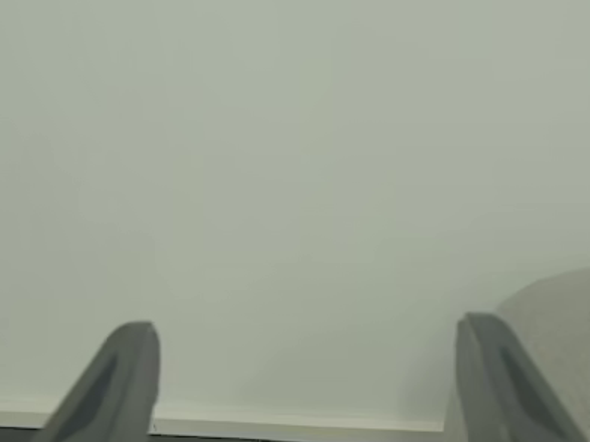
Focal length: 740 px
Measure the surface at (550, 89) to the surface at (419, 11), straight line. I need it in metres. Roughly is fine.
approx. 0.12 meters
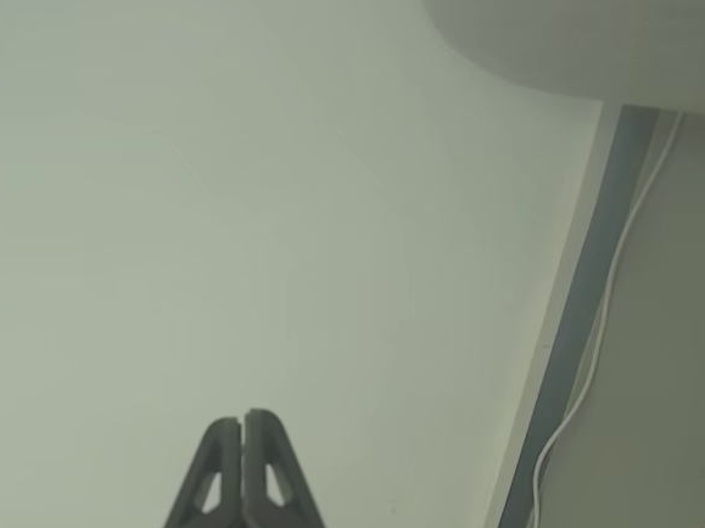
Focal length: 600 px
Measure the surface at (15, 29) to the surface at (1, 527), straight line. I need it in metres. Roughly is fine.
approx. 0.59 meters
